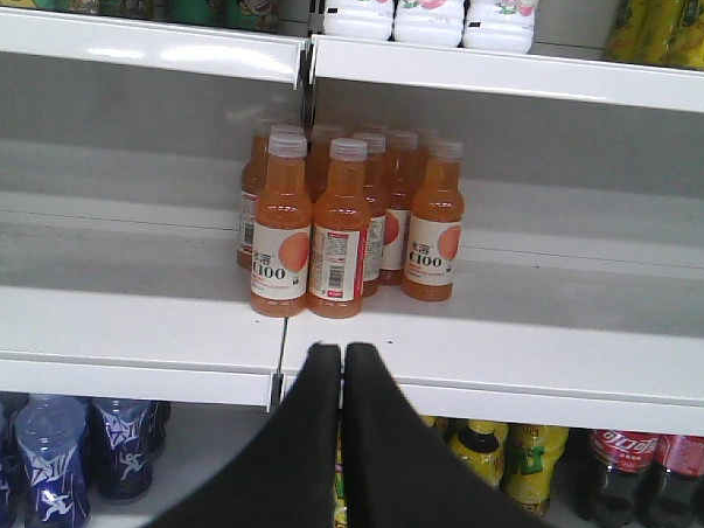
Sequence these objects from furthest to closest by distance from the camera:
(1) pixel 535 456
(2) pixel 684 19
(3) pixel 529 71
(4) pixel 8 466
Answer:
(1) pixel 535 456 → (4) pixel 8 466 → (2) pixel 684 19 → (3) pixel 529 71

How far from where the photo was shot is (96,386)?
53.3 centimetres

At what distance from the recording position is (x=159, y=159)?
80.9cm

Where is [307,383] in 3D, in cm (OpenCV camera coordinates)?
(-0.7, 2.0, 9.8)

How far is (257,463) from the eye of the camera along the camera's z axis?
7.5cm

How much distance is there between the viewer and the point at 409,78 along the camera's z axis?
0.439 m

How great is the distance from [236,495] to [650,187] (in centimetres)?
90.9

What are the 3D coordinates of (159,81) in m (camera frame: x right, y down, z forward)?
(-0.259, -0.246, 0.770)

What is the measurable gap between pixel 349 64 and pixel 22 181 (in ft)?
1.953

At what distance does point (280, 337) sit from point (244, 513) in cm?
54.9

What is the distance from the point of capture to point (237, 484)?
7.0cm

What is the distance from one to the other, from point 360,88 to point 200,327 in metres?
0.397

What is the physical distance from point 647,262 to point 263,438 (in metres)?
0.925

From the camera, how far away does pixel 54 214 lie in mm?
825

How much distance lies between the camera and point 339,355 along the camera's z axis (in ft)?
0.370

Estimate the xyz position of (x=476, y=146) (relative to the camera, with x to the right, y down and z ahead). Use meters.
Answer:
(0.178, -0.167, 0.822)

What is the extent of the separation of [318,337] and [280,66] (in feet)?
0.953

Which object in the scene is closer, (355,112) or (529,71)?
(529,71)

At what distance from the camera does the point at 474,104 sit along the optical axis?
80.0 cm

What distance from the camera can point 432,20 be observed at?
506 millimetres

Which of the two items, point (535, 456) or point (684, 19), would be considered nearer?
point (684, 19)

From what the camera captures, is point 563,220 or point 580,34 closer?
point 580,34

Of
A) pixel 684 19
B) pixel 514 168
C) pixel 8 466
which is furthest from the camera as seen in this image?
pixel 514 168
